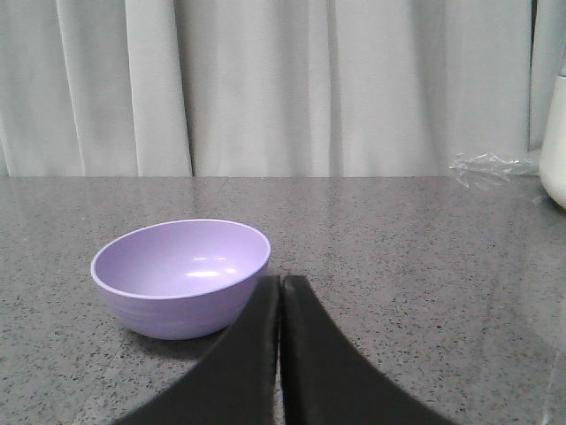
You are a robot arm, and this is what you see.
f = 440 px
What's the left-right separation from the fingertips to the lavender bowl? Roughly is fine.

left 9 centimetres

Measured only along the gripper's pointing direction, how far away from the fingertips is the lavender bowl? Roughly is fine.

~22 centimetres

